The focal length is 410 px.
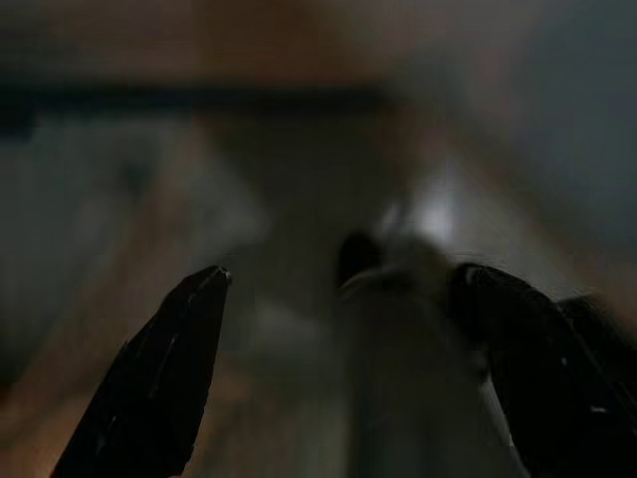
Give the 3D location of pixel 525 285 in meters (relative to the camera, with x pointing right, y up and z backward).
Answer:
(0.047, -0.011, -0.094)

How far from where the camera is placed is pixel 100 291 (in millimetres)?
831

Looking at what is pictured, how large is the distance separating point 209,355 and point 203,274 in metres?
0.020

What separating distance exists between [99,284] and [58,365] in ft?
0.613

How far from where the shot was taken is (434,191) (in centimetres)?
70.4

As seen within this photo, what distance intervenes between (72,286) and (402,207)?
69.5cm

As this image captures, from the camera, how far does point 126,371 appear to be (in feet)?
0.227

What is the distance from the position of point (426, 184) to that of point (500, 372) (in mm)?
643

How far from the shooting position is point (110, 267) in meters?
0.838

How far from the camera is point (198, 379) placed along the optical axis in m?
0.086

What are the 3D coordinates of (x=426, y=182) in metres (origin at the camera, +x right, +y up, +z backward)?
(0.182, 0.100, -0.708)

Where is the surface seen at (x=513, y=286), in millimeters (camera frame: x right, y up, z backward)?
(44, -11, -94)

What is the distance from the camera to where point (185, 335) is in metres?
0.083

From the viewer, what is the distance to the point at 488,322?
0.100m

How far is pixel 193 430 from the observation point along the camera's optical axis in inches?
3.23

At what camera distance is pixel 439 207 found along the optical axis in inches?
27.63
